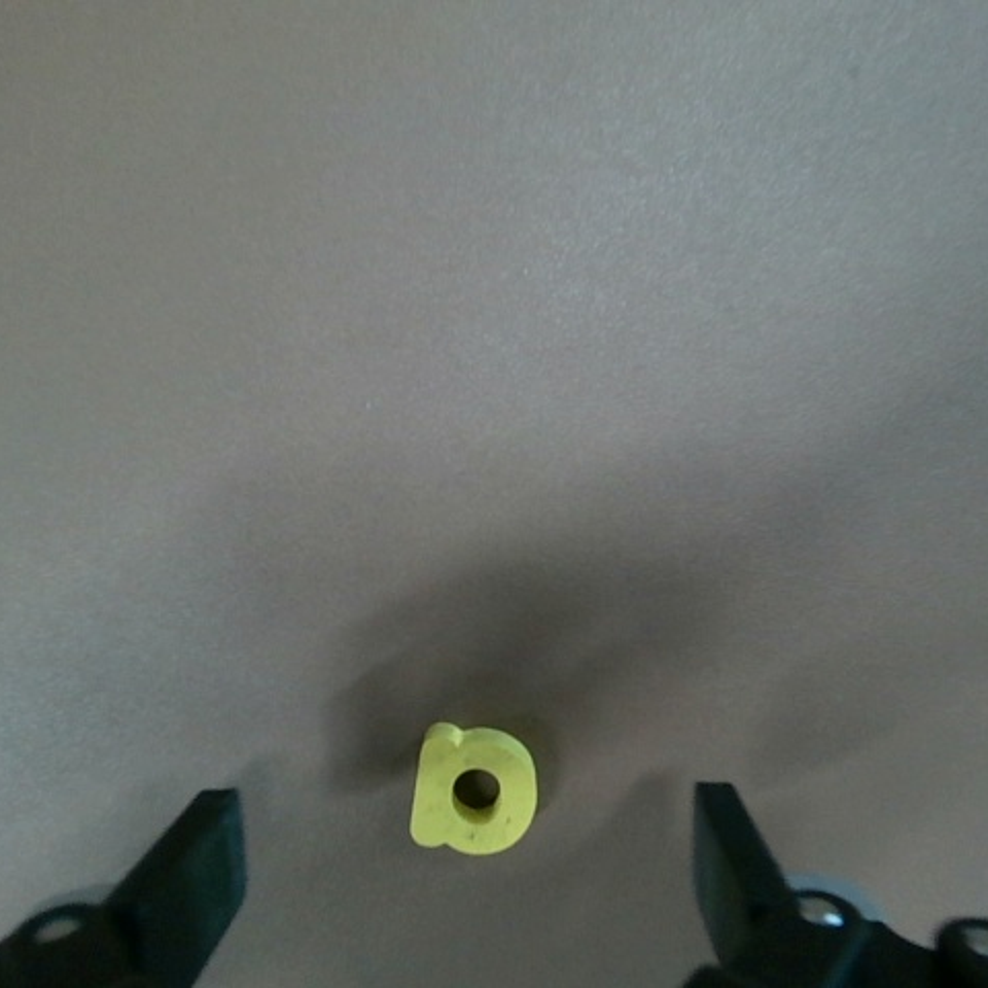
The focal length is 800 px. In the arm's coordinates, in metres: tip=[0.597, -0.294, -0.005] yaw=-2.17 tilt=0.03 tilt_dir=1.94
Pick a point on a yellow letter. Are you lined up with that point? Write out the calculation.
Yellow letter: at (470, 787)
Going straight down, the gripper lands at: (470, 804)
Error right in the picture ≈ 0.000 m
Error up in the picture ≈ 0.002 m
Picture right, in the arm's axes = (cos(yaw), sin(yaw)) = (cos(-2.17), sin(-2.17)) = (-0.564, -0.826)
Picture up, in the arm's axes = (-sin(yaw), cos(yaw)) = (0.826, -0.564)
Move = error right × picture right + error up × picture up = 0.000 × (-0.564, -0.826) + 0.002 × (0.826, -0.564) = (0.002, -0.001) m
Goal = tip + move = (0.597, -0.294) + (0.002, -0.001) = (0.599, -0.295) m
Length of the move = √(0.002² + (-0.001)²) = 0.002 m
Lined up (within 0.02 m)? 0.002 < 0.02, so yes
